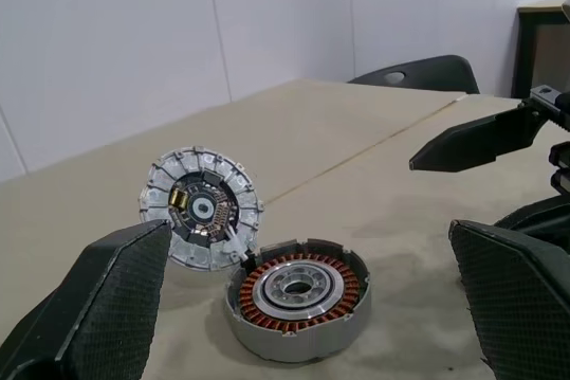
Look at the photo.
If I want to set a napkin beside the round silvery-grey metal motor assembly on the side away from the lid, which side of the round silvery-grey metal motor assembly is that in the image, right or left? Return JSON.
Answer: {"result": "right"}
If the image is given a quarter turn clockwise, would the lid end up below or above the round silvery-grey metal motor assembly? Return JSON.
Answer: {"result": "above"}
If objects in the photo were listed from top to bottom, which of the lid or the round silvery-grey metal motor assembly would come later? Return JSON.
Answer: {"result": "the round silvery-grey metal motor assembly"}
